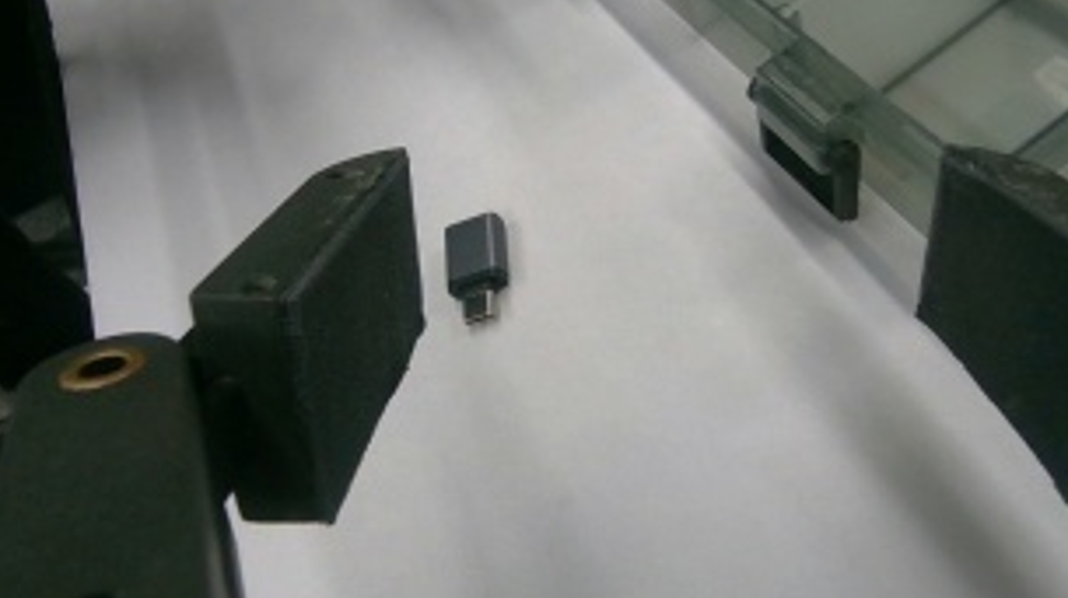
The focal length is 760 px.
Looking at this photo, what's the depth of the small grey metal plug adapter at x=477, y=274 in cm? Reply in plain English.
It's about 18 centimeters away.

